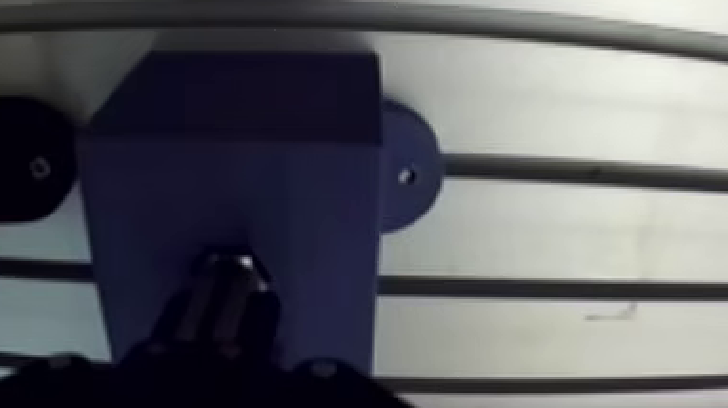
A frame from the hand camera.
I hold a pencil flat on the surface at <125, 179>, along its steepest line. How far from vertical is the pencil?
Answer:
87 deg
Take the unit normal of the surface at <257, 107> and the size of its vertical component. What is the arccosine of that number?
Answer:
90 deg
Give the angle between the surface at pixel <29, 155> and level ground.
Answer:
14 deg
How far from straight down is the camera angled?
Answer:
29 deg
